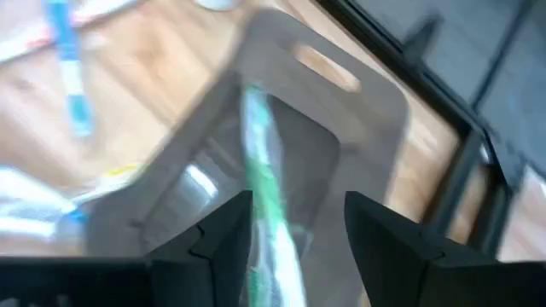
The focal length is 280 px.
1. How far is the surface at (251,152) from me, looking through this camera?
It's about 23.6 cm away.
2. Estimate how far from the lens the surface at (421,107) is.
The depth is 33.0 cm.
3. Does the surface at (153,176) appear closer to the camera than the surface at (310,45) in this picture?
Yes
